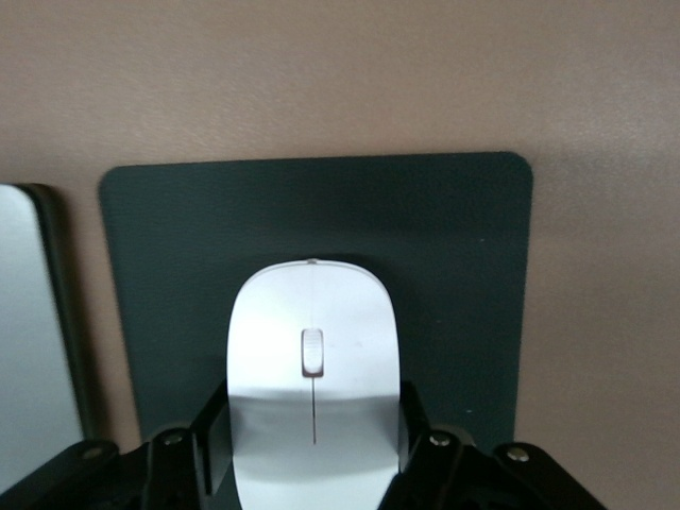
- Is it pixel x=279, y=422 or pixel x=46, y=366 that's closer to the camera?
(A) pixel x=46, y=366 (B) pixel x=279, y=422
- (B)
- Please compute the straight-line distance between pixel x=81, y=109 and pixel x=636, y=185.
(A) 209 mm (B) 113 mm
- (A)
- Estimate the distance from the camera to pixel x=81, y=109.
(A) 95 mm (B) 355 mm (C) 229 mm (D) 147 mm
- (D)
- How far is it from pixel x=279, y=422 over to pixel x=46, y=366?
(A) 178 mm (B) 98 mm
- (B)
